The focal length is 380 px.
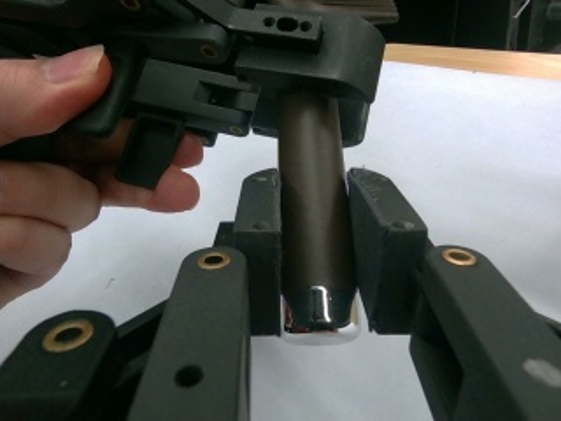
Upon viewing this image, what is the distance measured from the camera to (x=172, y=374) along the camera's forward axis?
0.047 meters

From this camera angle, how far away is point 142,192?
0.149 m

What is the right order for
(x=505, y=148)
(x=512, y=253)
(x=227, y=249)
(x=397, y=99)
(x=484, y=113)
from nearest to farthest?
(x=227, y=249)
(x=512, y=253)
(x=505, y=148)
(x=484, y=113)
(x=397, y=99)

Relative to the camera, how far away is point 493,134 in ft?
0.927

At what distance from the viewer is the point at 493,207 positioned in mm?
225

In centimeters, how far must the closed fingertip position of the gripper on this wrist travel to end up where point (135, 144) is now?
7.9

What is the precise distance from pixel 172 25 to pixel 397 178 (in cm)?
20.1

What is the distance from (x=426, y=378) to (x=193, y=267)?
48mm

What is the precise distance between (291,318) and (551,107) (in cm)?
30.8

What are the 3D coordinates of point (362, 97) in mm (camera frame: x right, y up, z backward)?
(22, 31, -103)

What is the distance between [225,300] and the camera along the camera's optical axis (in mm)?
61

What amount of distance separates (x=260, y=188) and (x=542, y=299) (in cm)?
15.6

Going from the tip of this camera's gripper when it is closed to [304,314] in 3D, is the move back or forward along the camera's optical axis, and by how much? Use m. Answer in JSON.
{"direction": "back", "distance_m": 0.026}

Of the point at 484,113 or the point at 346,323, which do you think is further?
the point at 484,113

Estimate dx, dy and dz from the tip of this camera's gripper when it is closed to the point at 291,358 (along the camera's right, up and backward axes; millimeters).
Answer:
(-5, -65, -72)

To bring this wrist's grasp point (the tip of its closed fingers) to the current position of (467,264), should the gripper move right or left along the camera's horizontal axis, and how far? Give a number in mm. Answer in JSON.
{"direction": "right", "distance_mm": 24}

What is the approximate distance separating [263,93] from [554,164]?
0.696ft

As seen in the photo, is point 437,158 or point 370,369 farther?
point 437,158

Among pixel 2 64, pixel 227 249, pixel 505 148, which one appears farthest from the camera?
pixel 505 148

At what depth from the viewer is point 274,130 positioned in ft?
0.447

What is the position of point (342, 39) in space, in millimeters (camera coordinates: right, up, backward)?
(16, 43, -95)

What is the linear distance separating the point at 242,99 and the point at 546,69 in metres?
0.359

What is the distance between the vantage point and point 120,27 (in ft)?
0.366

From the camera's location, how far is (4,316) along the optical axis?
263mm

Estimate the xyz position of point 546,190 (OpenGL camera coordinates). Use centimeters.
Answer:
(16.0, 1.2, -22.5)

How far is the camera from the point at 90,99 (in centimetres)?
11.2

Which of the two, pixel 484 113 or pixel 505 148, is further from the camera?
pixel 484 113
